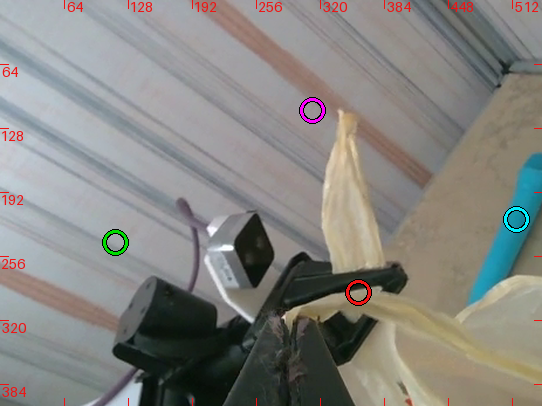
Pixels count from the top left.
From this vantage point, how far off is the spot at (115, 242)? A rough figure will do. 76 cm
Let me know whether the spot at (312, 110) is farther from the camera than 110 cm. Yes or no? no
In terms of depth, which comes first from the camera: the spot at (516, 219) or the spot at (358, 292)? the spot at (358, 292)
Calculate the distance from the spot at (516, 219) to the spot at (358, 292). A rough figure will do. 39 cm
